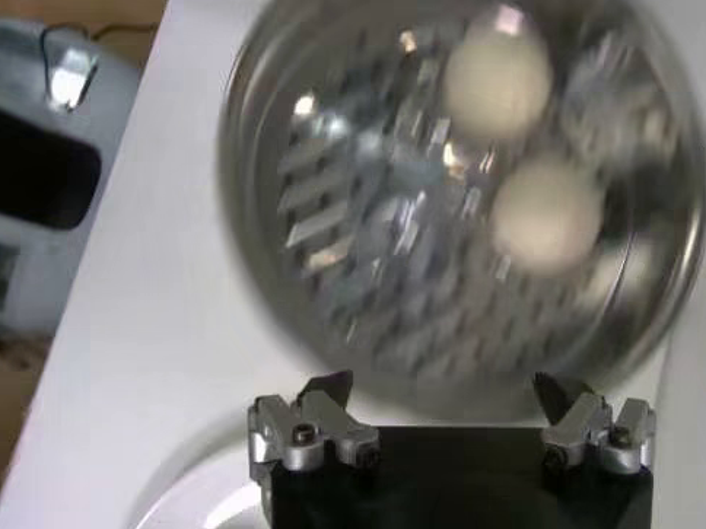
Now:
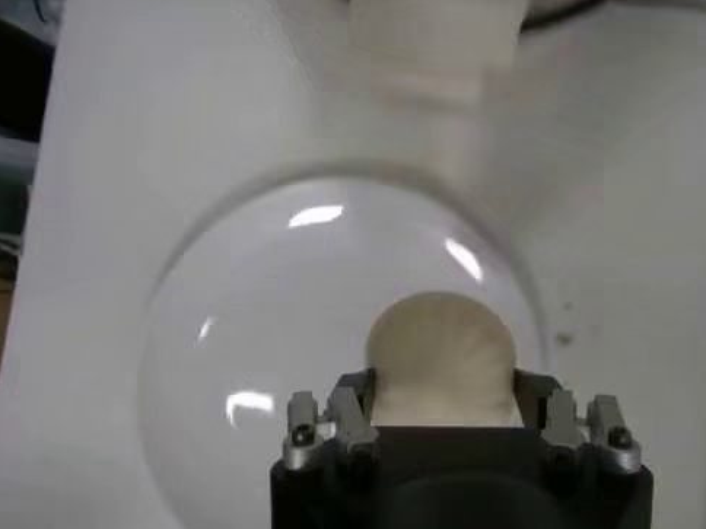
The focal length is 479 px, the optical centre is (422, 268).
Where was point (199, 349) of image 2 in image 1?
out of view
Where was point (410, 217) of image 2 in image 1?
hidden
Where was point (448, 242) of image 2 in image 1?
hidden
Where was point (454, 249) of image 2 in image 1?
hidden
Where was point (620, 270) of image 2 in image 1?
hidden
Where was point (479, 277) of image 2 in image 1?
hidden
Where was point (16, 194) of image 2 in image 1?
out of view
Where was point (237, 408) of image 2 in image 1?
out of view
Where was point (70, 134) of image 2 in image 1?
[80, 350]
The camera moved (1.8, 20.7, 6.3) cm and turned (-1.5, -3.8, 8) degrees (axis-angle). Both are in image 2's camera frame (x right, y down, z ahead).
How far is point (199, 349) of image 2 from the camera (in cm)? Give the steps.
Same point in image 1: out of view, so can't triangulate
Depth by eye ≈ 37.6 cm
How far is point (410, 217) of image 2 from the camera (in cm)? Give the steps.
Same point in image 1: hidden, so can't triangulate
Depth by eye ≈ 39.3 cm
